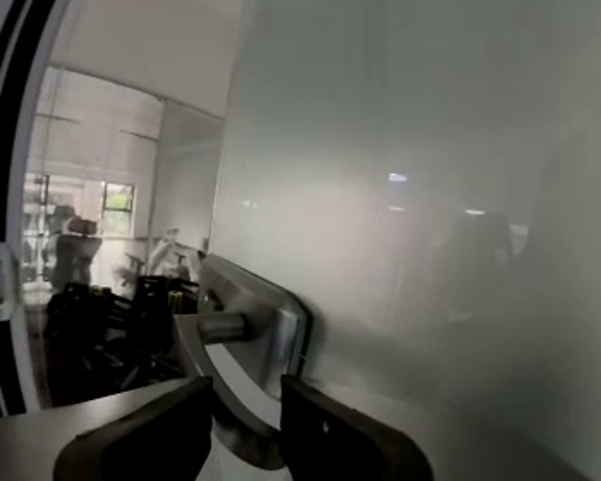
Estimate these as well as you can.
From the viewpoint of this photo, point (167, 182) is 9ft away.
The depth of point (191, 28) is 8ft.
Looking at point (57, 133) and point (201, 140), the camera sits closer to point (57, 133).
The nearer to the camera, of point (162, 164) and point (86, 249), is point (86, 249).
Along the camera's viewing axis, point (71, 241) is 6ft out.
